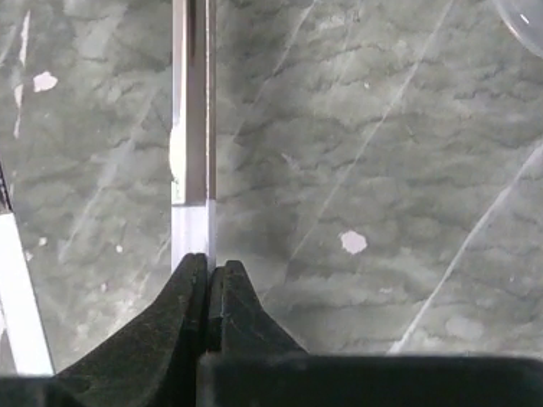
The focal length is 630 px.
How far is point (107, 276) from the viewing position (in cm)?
20.6

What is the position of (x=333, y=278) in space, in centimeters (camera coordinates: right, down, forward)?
(1.8, 2.2, 18.9)

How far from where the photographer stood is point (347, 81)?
18.0 centimetres

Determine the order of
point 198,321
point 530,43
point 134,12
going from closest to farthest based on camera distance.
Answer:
point 198,321 < point 530,43 < point 134,12

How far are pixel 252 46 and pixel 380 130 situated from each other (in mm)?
45

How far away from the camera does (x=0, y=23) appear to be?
202 mm

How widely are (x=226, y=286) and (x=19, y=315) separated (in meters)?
0.124

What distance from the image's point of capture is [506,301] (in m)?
0.179

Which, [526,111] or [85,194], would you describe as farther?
[85,194]

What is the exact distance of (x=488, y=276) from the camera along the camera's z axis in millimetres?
179

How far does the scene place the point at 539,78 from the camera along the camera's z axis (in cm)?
16.9

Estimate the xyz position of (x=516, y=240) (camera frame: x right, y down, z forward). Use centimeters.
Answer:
(6.7, 1.0, 17.6)

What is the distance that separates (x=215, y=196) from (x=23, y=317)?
83 millimetres

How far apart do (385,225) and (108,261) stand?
0.090 m

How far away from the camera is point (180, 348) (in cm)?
9.2

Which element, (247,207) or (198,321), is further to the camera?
(247,207)

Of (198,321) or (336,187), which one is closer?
(198,321)

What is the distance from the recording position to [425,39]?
174 millimetres

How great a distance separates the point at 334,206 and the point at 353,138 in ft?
0.067

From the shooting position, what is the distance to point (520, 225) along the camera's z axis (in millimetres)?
175

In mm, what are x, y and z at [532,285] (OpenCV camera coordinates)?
(72, 23, 177)

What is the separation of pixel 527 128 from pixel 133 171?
117 millimetres

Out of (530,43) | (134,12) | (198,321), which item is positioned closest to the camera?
(198,321)
